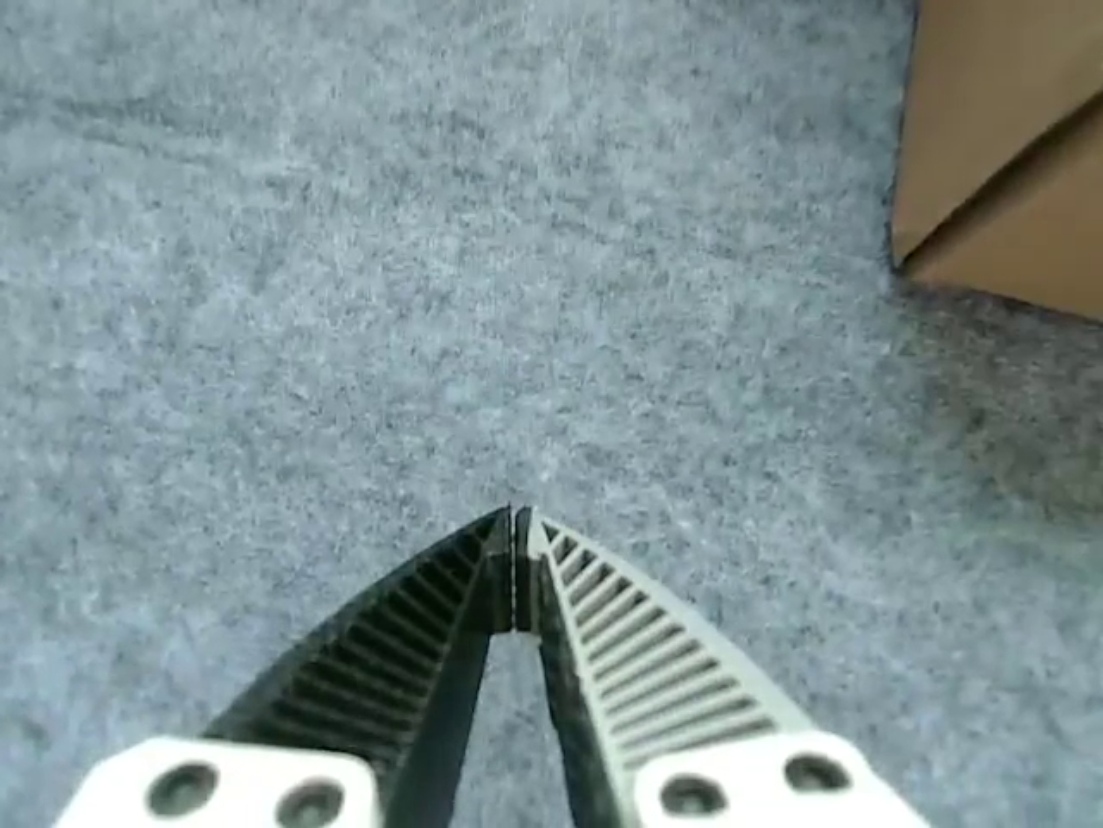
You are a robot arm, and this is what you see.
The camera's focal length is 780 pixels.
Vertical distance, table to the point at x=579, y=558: 3cm.
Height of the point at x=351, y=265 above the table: 0cm.
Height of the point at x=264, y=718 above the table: 5cm.
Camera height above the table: 14cm.
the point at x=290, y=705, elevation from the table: 5cm.
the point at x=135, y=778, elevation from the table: 7cm.
